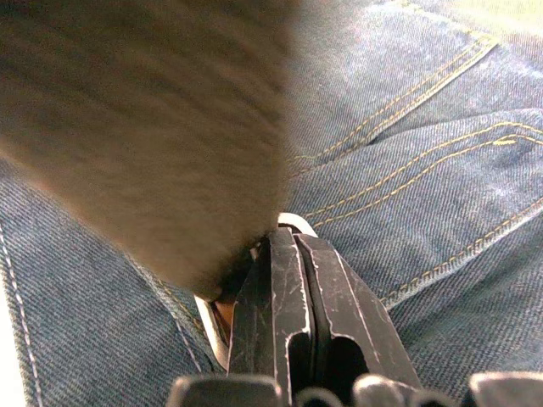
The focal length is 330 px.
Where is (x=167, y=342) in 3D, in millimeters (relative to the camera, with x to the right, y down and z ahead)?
(-31, 40, 97)

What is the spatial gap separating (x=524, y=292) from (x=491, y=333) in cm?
1.9

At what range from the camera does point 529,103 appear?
6.22 inches

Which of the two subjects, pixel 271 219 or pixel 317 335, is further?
pixel 271 219

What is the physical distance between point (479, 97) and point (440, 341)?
5.03 inches

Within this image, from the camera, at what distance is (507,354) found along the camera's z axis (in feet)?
0.295

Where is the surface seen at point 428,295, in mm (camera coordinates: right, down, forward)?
(49, 28, 103)

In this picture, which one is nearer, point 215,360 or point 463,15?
point 215,360

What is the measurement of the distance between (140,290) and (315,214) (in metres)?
0.065

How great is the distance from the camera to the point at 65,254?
0.380ft

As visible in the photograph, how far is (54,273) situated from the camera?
0.112m

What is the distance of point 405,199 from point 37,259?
13.3cm

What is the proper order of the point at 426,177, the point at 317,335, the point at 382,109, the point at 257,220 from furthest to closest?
the point at 382,109 > the point at 426,177 > the point at 257,220 > the point at 317,335

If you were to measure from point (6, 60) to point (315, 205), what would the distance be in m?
0.094

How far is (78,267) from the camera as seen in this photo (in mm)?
113

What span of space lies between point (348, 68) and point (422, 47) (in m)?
0.051

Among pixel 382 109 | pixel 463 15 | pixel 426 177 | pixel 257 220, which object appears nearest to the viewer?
pixel 257 220

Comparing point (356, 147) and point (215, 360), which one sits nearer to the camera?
point (215, 360)

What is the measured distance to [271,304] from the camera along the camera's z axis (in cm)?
6.2

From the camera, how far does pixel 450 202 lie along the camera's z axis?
121 millimetres

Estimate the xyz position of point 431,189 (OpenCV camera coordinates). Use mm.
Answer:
(60, -6, 124)

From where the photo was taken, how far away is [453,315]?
0.331 feet

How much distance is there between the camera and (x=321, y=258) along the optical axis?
0.077 m
